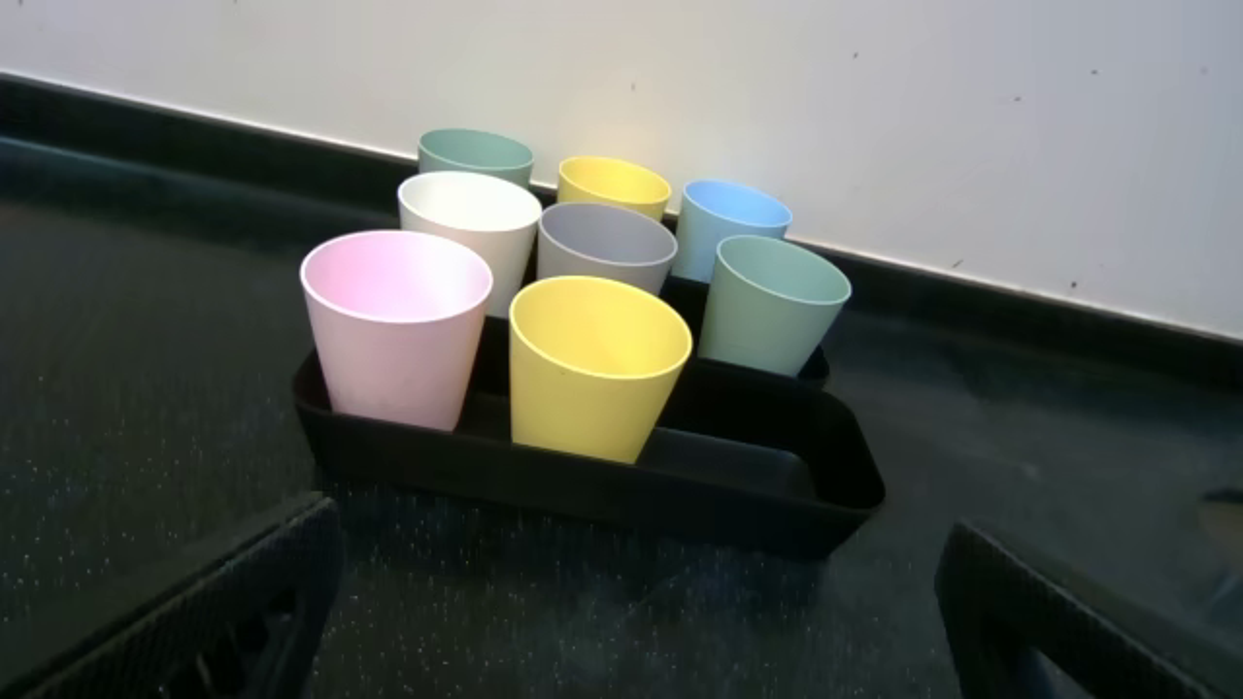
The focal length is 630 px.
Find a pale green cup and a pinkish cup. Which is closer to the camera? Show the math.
Pale green cup: at (766, 319), depth ≈ 32.9 cm
Pinkish cup: at (395, 282), depth ≈ 28.1 cm
Depths: 28.1 < 32.9
Answer: pinkish cup
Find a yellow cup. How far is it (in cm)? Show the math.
Pixel: (597, 332)
Edges: (577, 454), (609, 280)
Size in the image = √((609 - 577)² + (454 - 280)²) = 177 px
Physical size ≈ 8.0 cm
Distance = focal length · physical size / size in the image = 630 · 8.0 / 177 = 28.5 cm
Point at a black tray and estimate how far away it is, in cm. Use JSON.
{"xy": [770, 468], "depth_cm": 34.0}
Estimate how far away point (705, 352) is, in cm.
36.5
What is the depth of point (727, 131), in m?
0.455
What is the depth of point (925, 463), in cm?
37.5
